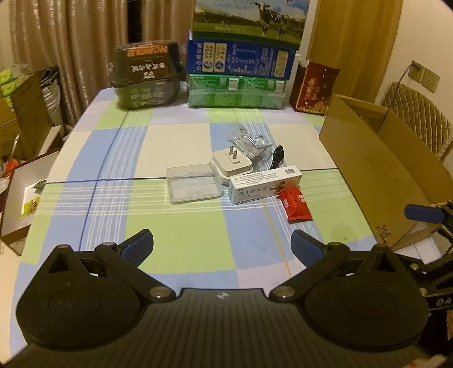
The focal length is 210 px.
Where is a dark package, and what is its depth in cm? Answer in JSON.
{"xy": [145, 76], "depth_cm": 43.7}
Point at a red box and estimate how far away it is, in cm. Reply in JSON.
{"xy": [312, 87], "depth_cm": 51.1}
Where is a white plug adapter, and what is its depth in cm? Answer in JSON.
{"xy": [231, 166], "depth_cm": 34.7}
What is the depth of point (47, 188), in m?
0.30
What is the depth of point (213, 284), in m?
0.23
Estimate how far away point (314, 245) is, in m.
0.10
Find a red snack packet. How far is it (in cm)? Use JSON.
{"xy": [296, 205], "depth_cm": 31.2}
